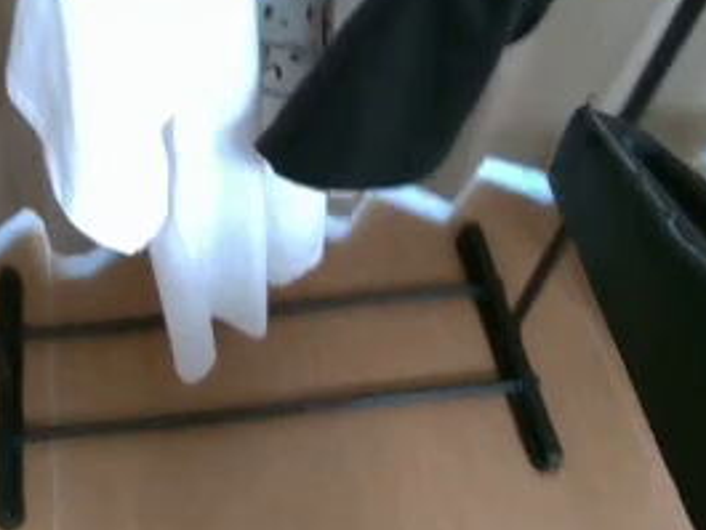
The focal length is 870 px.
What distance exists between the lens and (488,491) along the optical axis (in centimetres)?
127.8

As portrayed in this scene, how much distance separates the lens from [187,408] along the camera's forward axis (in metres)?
1.286

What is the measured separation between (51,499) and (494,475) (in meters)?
0.616

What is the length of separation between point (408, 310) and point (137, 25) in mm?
981

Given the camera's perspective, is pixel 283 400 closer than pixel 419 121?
No

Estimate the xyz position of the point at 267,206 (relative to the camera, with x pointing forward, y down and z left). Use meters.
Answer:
(0.942, -0.066, 0.092)

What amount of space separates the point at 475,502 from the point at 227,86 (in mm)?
805

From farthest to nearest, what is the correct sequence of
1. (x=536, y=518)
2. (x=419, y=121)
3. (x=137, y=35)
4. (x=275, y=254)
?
(x=536, y=518) > (x=275, y=254) > (x=419, y=121) > (x=137, y=35)

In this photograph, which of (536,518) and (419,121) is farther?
(536,518)

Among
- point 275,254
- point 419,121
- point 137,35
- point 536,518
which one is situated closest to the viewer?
point 137,35

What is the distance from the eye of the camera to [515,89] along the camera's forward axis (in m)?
1.348

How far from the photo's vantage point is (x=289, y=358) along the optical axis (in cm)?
134.8

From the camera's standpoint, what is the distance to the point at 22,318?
4.395 ft

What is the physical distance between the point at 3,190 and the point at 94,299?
0.781 feet

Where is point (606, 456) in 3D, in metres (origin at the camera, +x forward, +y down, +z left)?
(1.328, 0.262, -0.344)

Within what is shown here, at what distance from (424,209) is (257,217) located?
725 mm

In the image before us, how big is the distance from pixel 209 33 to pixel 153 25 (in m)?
0.089

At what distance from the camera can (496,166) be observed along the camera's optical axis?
1.529m

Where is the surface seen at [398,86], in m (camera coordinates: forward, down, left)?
(0.613, -0.126, -0.031)

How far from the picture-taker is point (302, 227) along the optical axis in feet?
3.261

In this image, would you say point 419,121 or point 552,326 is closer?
point 419,121

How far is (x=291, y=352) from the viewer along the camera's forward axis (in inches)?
53.32

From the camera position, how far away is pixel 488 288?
143.1 cm
